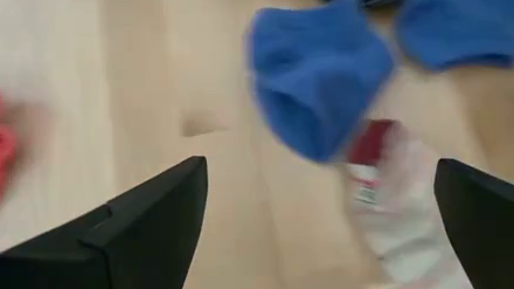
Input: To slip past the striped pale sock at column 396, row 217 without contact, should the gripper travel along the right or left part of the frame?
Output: left
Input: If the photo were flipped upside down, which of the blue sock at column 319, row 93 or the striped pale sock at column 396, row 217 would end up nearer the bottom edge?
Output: the blue sock
